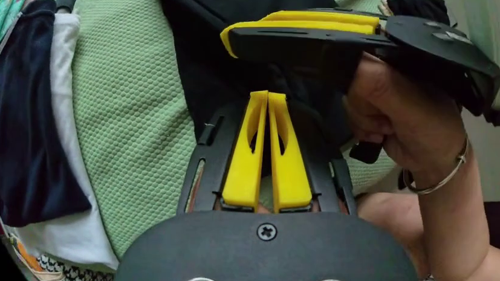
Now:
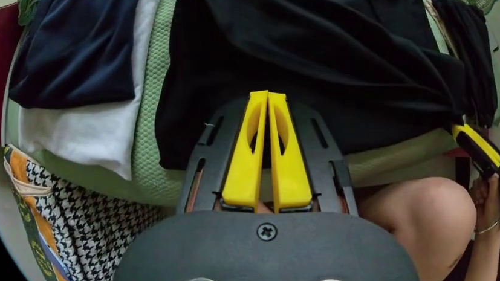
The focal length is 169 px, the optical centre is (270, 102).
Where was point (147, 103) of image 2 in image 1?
[104, 207]
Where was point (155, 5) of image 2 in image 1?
[69, 98]
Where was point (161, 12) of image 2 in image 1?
[78, 104]
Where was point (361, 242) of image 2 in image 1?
on the gripper
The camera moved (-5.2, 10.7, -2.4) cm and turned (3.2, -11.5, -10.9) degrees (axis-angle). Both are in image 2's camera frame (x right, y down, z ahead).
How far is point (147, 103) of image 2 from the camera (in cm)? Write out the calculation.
In image 1: (104, 207)
Lens distortion: too large to triangulate
Depth: about 19.4 cm
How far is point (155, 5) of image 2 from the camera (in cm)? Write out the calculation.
In image 1: (69, 98)
Lens distortion: too large to triangulate
Depth: about 19.5 cm
